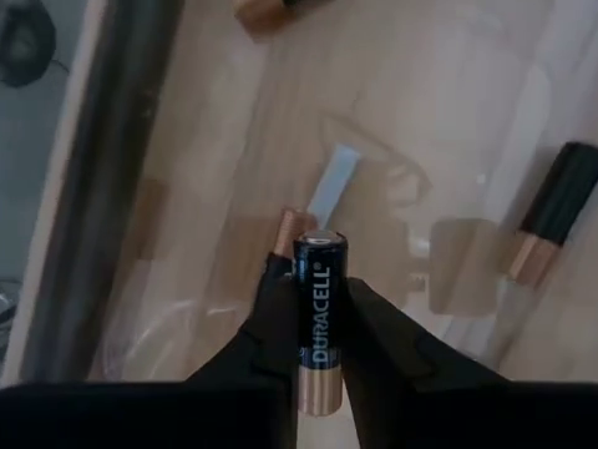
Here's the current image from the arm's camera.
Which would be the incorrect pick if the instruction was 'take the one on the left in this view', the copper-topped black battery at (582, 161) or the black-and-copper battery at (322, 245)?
the copper-topped black battery
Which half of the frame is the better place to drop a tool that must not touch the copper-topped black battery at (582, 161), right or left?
left
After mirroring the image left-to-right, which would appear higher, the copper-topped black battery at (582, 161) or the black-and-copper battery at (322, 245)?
the copper-topped black battery
